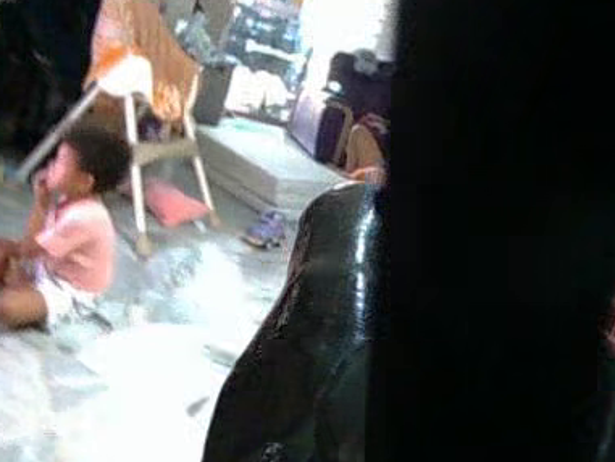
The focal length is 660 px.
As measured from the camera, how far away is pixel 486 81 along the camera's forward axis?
5.1 cm

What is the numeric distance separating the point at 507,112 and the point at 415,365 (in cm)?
2.3

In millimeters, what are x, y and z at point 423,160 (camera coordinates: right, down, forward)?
(9, -6, 53)

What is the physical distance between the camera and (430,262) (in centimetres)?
5.5

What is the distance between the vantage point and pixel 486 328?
0.181ft

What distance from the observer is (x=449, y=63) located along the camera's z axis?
0.168ft

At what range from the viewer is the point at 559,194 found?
0.172 ft

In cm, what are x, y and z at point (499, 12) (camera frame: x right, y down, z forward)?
(1.5, -1.7, 5.0)

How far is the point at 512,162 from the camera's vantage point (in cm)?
5.2

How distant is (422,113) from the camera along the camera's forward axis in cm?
5.3

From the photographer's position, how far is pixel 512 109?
5.1 cm

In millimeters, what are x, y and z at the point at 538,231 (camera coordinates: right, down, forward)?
(19, 0, 53)

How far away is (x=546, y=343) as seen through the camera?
5.5cm
